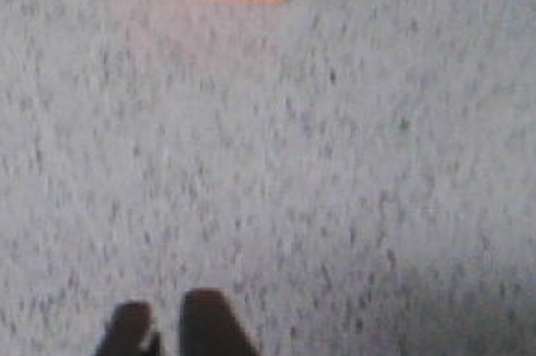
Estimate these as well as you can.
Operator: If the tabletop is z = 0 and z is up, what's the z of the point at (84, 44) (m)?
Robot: 0.000m.
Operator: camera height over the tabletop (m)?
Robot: 0.262m.
